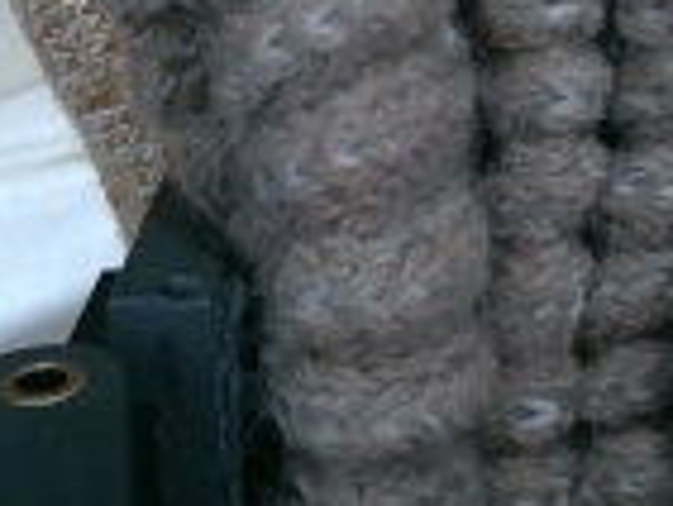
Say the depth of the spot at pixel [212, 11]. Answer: 3.0 in
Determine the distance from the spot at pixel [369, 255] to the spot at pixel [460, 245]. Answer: 0.3 in
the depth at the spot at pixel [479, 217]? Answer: 3.1 in
